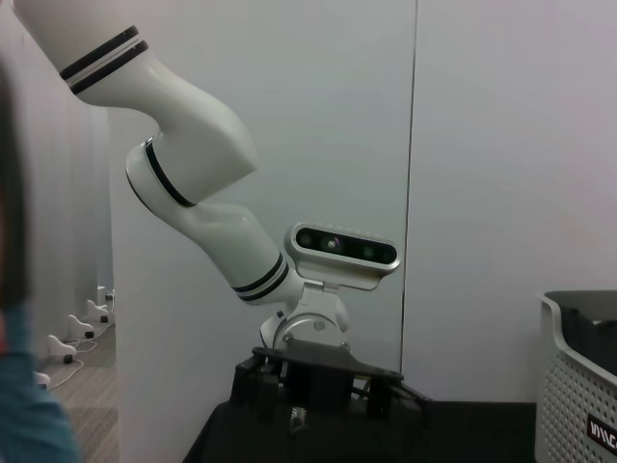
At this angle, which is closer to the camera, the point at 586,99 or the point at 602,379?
the point at 602,379

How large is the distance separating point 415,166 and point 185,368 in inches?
16.82

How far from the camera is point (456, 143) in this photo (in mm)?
790

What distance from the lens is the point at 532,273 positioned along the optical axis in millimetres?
819

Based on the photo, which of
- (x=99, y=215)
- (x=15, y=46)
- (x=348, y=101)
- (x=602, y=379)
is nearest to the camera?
(x=602, y=379)

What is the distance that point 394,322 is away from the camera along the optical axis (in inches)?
32.32

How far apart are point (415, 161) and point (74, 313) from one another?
2075mm

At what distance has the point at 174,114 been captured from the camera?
417 mm

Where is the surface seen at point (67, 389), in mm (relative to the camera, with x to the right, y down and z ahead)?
(-872, 549, 2076)

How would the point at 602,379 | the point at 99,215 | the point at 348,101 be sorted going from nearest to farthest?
the point at 602,379 < the point at 348,101 < the point at 99,215

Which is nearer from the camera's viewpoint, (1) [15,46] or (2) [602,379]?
(2) [602,379]

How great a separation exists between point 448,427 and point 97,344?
204.1 cm

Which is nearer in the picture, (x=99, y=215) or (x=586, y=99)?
(x=586, y=99)

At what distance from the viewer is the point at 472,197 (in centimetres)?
80.1

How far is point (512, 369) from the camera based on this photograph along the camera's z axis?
834mm

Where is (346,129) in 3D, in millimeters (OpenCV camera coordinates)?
(42, -139, 781)

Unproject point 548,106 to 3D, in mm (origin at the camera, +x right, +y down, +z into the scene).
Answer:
(313, -170, 790)

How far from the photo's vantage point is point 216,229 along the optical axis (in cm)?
47.9

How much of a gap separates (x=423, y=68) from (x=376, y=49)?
67 mm

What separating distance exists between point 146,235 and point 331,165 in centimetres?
27.0

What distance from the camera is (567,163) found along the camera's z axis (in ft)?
2.63

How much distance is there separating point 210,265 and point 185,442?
26.0 centimetres

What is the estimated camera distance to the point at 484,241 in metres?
0.81
